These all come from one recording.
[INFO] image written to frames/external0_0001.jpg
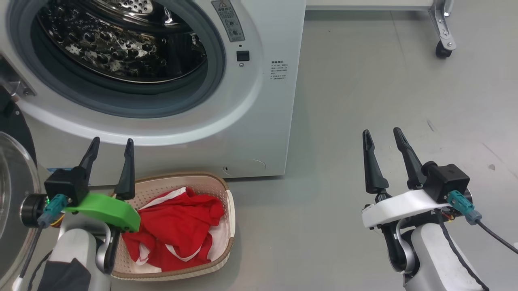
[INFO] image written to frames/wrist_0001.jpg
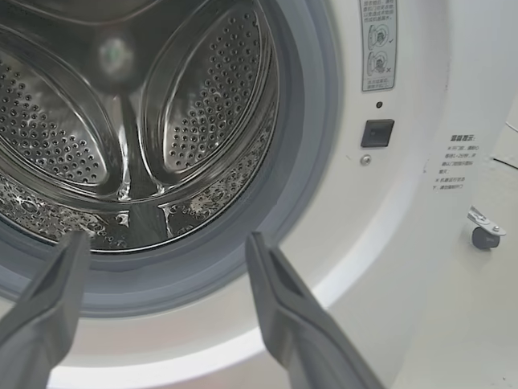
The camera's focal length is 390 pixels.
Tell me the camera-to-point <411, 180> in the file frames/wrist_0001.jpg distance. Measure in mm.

320 mm

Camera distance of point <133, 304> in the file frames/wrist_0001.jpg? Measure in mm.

322 mm

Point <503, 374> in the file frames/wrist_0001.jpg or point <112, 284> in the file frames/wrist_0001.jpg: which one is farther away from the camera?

Point <503, 374> in the file frames/wrist_0001.jpg

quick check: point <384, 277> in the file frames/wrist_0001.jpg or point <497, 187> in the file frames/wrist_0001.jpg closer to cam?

Point <384, 277> in the file frames/wrist_0001.jpg

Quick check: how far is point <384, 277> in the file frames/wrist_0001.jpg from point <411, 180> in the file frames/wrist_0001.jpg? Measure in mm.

96 mm

